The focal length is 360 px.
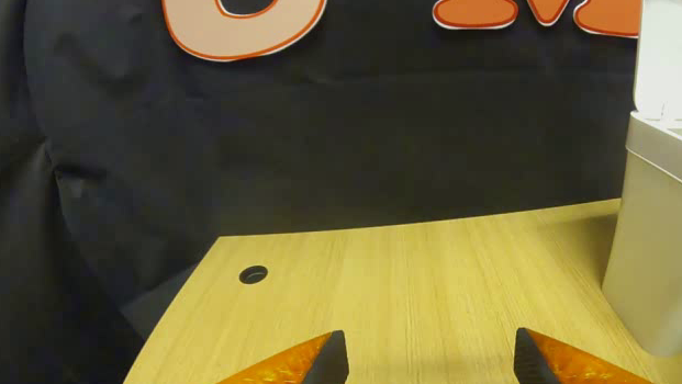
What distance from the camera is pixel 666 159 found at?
249mm

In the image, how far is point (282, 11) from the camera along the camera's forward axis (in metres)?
0.42

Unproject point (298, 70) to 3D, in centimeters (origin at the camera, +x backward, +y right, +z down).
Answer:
(-48.4, -7.0, -19.7)

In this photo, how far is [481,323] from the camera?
390 mm

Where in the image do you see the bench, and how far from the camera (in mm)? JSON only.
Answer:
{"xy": [410, 302], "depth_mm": 452}

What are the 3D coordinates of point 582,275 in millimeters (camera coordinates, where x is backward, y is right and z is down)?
(-429, 360, 152)

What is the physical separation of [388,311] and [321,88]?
1.217ft

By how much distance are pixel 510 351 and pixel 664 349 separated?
0.21 meters

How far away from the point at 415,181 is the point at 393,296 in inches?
8.51

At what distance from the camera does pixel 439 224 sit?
2.019 feet

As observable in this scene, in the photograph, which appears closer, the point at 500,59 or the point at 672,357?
the point at 672,357

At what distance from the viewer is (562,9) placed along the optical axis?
0.37 m

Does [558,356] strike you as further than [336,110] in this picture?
No

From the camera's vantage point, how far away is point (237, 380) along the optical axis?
0.10m

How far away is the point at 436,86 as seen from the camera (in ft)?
1.54

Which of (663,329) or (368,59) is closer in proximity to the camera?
(663,329)

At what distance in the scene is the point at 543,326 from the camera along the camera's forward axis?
1.202 ft

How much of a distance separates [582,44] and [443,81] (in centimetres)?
24.1
